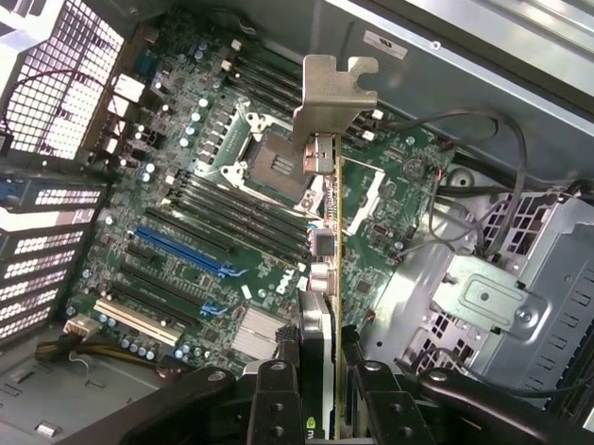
Input: From where this photo was taken, how far away is the point at (287, 283)? Give it in inches.
Output: 14.4
Input: Camera-to-point at (16, 101) range? Give it in inches.
Output: 9.3
Input: From this vantage point, how far off is the point at (47, 292)? Give it in inches.
Output: 13.3
Input: Give me the direct distance from the point at (40, 15) to the point at (490, 326). Give it in inches.
Output: 14.6
Input: How far is it from the point at (479, 301) over to the point at (47, 292)? Give it in inches.
Output: 14.7
Input: Find the distance between the point at (479, 301) and the camera. Give it in inches.
Output: 11.2
